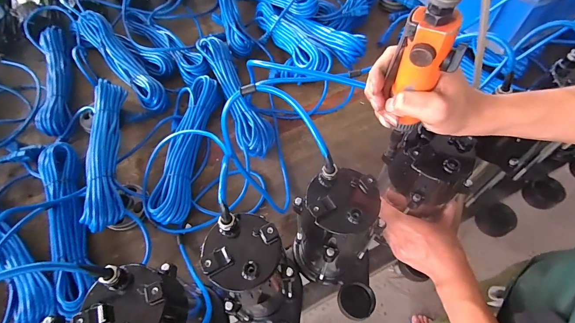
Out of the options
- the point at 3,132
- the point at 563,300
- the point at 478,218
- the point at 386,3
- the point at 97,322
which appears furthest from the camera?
the point at 386,3

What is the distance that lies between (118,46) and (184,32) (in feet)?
0.64

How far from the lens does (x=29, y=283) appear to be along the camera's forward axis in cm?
49.7

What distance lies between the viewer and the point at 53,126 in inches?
26.88

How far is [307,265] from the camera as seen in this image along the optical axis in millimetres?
517

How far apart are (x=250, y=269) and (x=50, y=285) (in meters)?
0.40

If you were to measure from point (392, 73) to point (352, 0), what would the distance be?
2.113 feet

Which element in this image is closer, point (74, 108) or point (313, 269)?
point (313, 269)

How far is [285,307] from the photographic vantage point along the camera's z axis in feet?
1.58

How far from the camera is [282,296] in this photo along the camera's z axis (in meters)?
0.48

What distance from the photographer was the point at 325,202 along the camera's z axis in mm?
347

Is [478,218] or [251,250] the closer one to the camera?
[251,250]

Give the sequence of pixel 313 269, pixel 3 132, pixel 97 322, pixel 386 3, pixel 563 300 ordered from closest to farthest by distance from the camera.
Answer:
pixel 97 322 → pixel 563 300 → pixel 313 269 → pixel 3 132 → pixel 386 3

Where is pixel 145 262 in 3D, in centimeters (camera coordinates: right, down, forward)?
(-25.2, 17.9, 54.9)

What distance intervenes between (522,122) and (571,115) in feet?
0.13

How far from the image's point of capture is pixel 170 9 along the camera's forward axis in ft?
2.99

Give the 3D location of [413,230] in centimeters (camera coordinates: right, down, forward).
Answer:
(17.4, 9.5, 43.9)

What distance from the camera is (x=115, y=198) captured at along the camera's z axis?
563mm

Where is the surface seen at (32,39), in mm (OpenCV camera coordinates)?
(-685, -329, 829)

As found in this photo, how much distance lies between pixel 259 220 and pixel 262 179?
281 millimetres

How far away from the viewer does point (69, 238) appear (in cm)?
54.8

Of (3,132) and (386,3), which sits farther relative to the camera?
(386,3)
